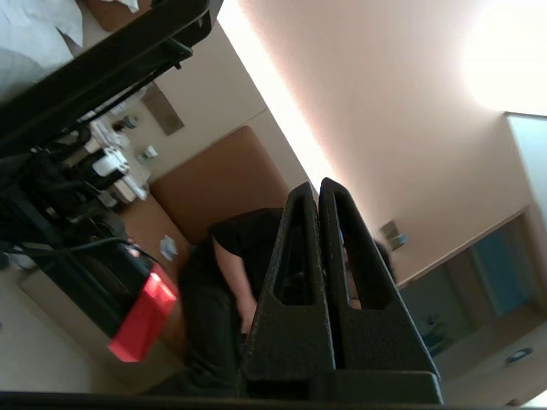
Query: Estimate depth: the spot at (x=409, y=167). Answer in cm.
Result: 183.0
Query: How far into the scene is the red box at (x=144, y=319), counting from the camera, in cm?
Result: 59.3
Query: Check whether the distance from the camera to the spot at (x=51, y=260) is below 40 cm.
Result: no
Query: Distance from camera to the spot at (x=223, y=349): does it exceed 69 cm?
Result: yes
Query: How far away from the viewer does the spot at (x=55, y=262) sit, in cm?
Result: 55.7
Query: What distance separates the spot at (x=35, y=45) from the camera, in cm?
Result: 111.6
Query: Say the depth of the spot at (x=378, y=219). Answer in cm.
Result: 188.4
